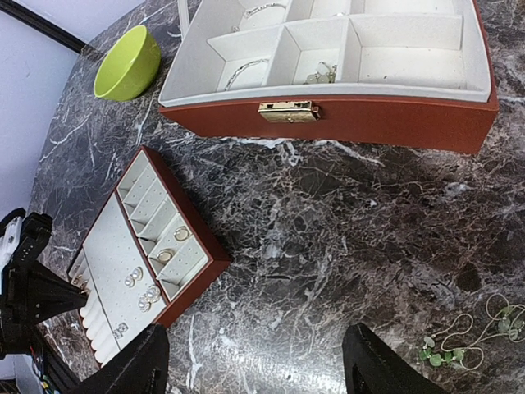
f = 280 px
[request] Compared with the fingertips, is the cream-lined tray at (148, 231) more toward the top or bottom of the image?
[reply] top
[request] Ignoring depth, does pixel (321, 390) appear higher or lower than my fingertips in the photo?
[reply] lower
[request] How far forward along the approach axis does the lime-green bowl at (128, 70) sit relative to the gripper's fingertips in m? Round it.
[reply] 0.26 metres
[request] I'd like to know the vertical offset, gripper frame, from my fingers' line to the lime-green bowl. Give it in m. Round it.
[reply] up: 0.10 metres
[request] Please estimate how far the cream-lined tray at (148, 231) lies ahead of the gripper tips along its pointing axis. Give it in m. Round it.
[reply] 0.14 metres
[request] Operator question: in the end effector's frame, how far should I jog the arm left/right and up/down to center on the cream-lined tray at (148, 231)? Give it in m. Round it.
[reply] left: 0.10 metres; down: 0.04 metres
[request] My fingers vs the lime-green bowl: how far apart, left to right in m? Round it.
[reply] left: 0.15 metres
